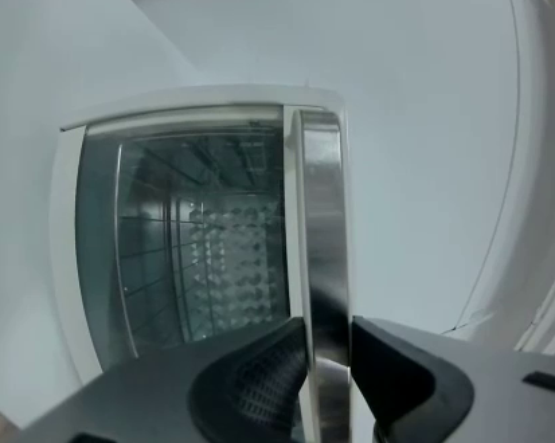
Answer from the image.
From the lens, the point at (438, 71) is about 19 inches away.
The point at (438, 184) appears at a camera distance of 25 inches.
The point at (489, 138) appears at a camera distance of 22 inches.
Between the point at (257, 55) and the point at (492, 153), the lens is nearest to the point at (257, 55).
The real-world distance between the point at (492, 153) and the point at (191, 62) is approximately 49 inches.
The range from the camera to the point at (191, 62) is 19 inches.
The point at (492, 122) lies at roughly 21 inches from the camera.
